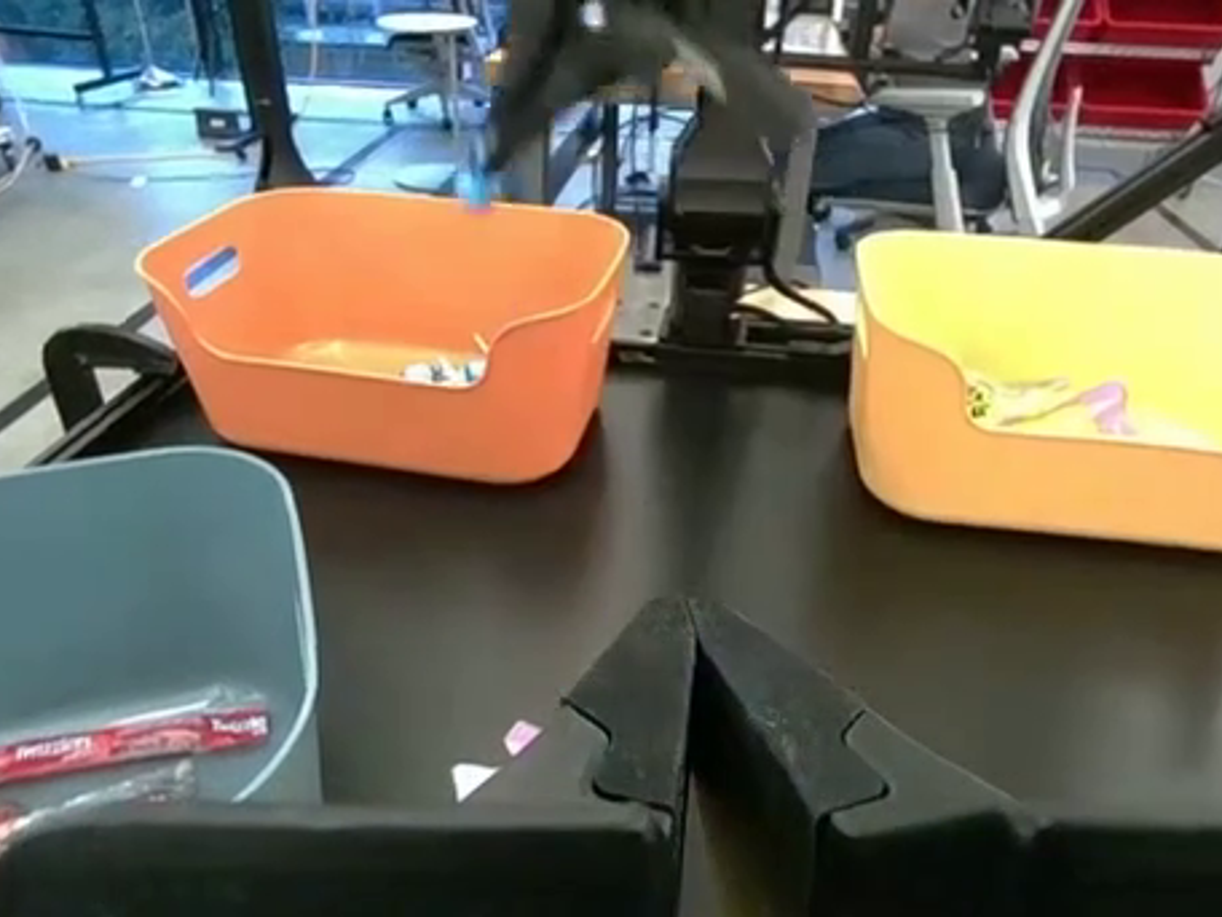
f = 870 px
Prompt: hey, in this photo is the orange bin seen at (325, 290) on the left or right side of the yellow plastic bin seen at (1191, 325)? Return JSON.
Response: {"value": "left"}

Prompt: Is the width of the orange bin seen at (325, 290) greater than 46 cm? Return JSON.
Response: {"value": false}

